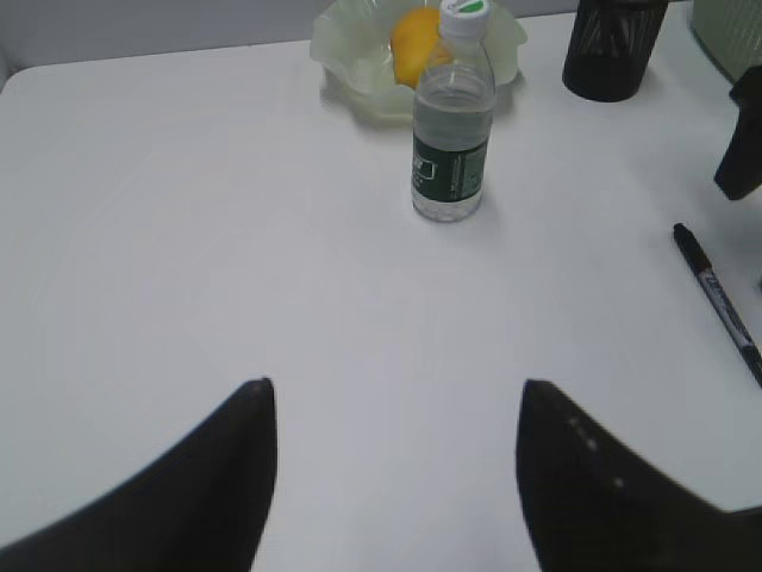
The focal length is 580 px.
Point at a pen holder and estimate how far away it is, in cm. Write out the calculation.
Pixel: (614, 32)
Endpoints: (571, 35), (649, 55)
Apparent size = sqrt((649 - 571)^2 + (55 - 35)^2) = 81 px
Physical size ≈ 7.4 cm
Depth = focal length * physical size / apparent size = 580 * 7.4 / 81 = 53.0 cm
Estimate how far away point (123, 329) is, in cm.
41.7
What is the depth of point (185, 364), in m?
0.398
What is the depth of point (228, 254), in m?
0.461
